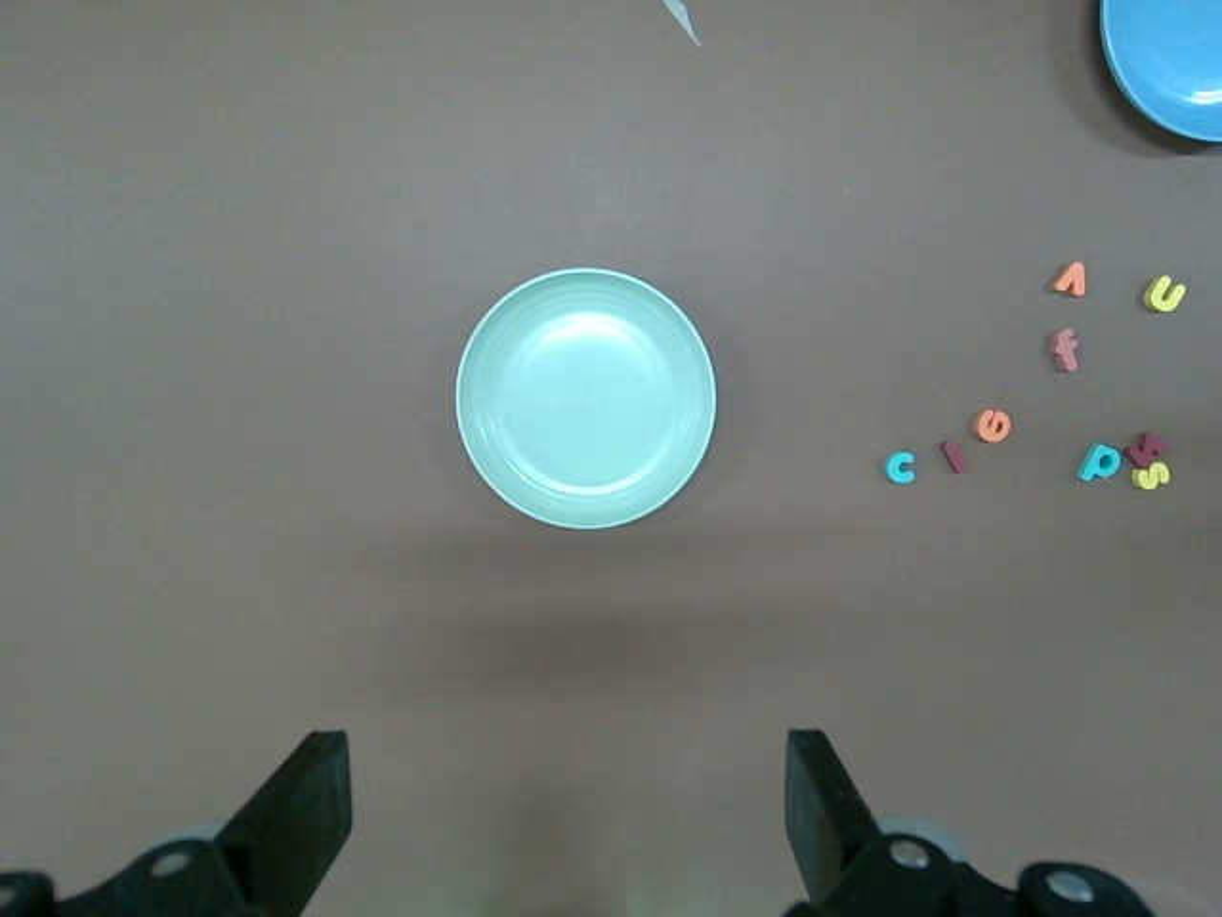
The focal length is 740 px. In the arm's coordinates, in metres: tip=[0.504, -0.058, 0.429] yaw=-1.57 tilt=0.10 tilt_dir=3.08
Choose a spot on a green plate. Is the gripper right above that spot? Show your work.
Green plate: at (587, 390)
Where the gripper would land: (607, 445)
Gap right in the picture ≈ -0.014 m
Gap up in the picture ≈ 0.043 m
Picture right, in the arm's axes = (cos(yaw), sin(yaw)) = (cos(-1.57), sin(-1.57)) = (0.001, -1.000)
Picture up, in the arm's axes = (-sin(yaw), cos(yaw)) = (1.000, 0.001)
Move = gap right × picture right + gap up × picture up = -0.014 × (0.001, -1.000) + 0.043 × (1.000, 0.001) = (0.043, 0.014) m
New position = tip + move = (0.504, -0.058) + (0.043, 0.014) = (0.547, -0.044) m
Distance to move = √(0.043² + 0.014²) = 0.045 m
Lined up (within 0.02 m)? 0.045 ≥ 0.02, so no
